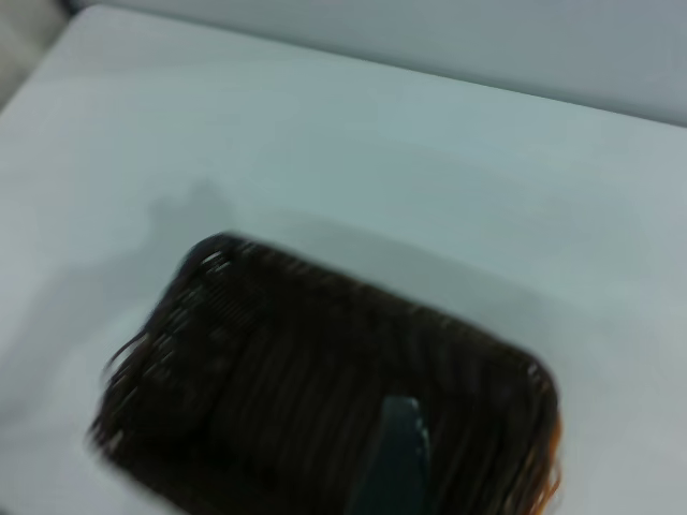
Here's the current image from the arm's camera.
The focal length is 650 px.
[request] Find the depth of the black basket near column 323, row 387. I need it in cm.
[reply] Approx. 56.6 cm.
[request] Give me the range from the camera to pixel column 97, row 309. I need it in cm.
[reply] Approx. 69.3 cm.
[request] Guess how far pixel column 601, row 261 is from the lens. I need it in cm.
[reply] Approx. 56.7 cm.
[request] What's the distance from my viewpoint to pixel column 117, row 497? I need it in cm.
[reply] Approx. 59.4 cm.
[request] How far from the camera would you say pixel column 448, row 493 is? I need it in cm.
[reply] Approx. 49.1 cm.
